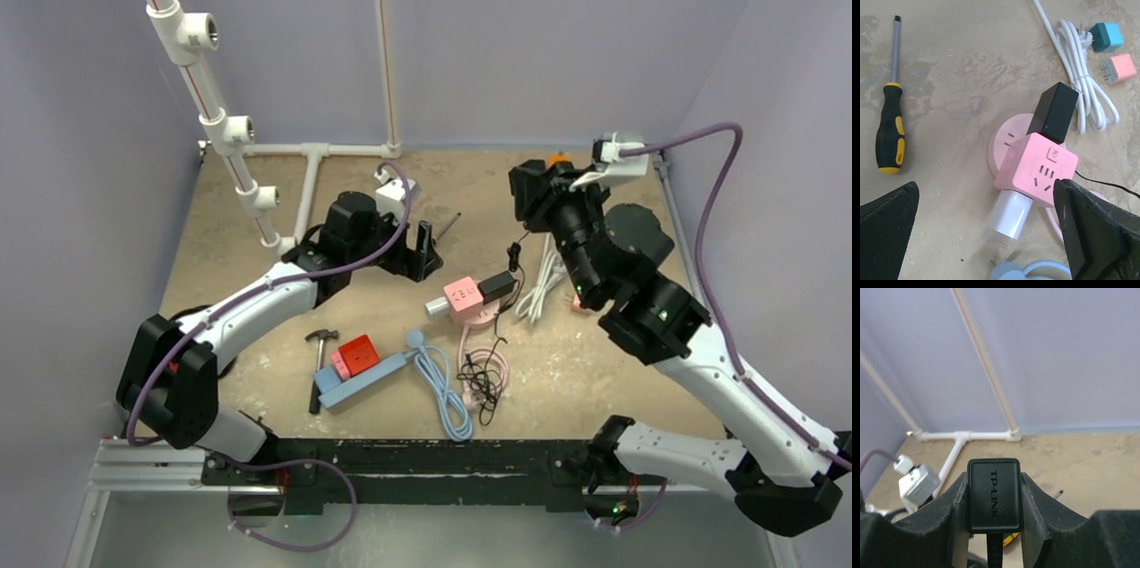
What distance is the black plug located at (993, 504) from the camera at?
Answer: I'd say 0.114 m.
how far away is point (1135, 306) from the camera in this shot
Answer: Depth: 0.502 m.
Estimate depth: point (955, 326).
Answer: It's roughly 0.639 m from the lens.
